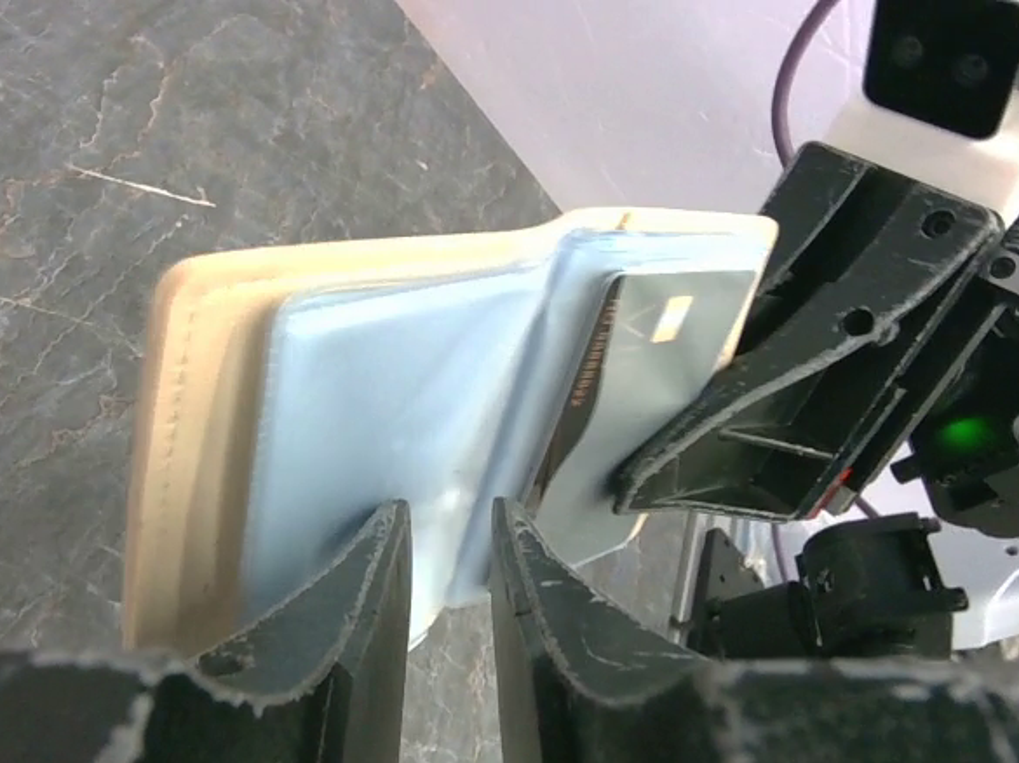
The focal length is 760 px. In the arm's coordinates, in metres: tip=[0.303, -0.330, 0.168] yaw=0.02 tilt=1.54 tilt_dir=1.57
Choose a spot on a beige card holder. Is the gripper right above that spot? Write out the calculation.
Beige card holder: at (222, 291)
Going straight down, the gripper lands at: (447, 514)
Offset right in the image ≈ -0.063 m
Offset up in the image ≈ -0.004 m
Image right, in the arm's axes = (cos(yaw), sin(yaw)) = (cos(0.02), sin(0.02)) = (1.000, 0.020)
Image up, in the arm's axes = (-sin(yaw), cos(yaw)) = (-0.020, 1.000)
Move = offset right × image right + offset up × image up = -0.063 × (1.000, 0.020) + (-0.004) × (-0.020, 1.000) = (-0.063, -0.005) m
New position = tip + move = (0.303, -0.330) + (-0.063, -0.005) = (0.240, -0.335) m
Distance to move = √((-0.063)² + (-0.005)²) = 0.063 m
Lined up (within 0.02 m)? 0.063 ≥ 0.02, so no
